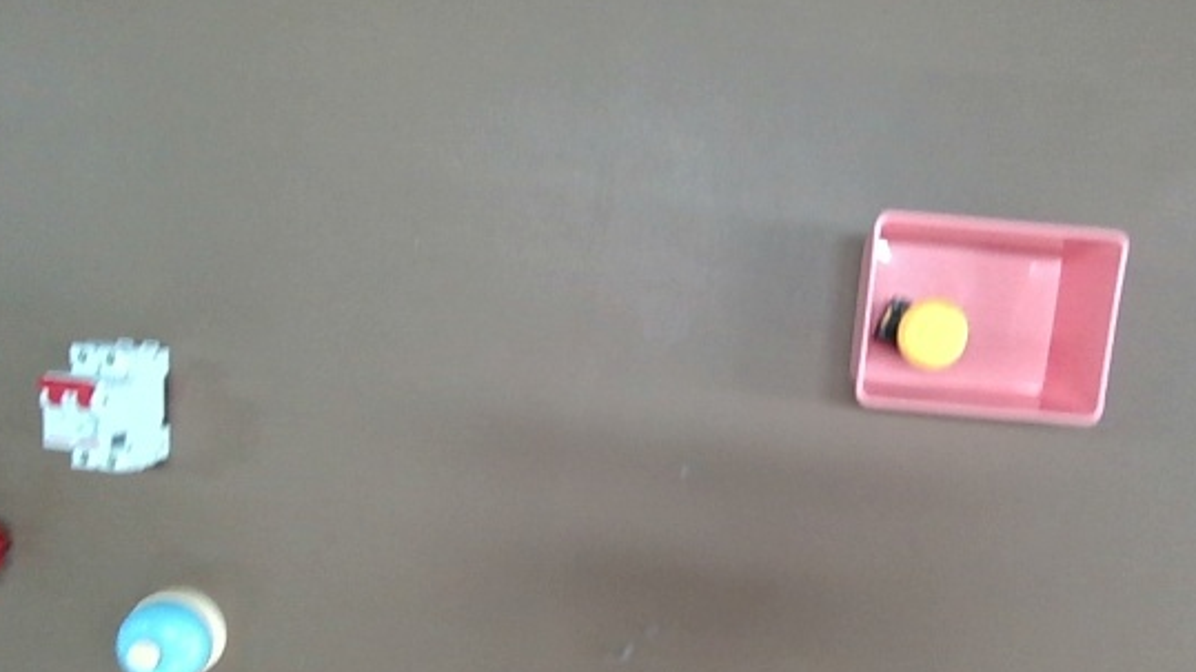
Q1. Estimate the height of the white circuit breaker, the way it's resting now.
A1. 7.1 centimetres

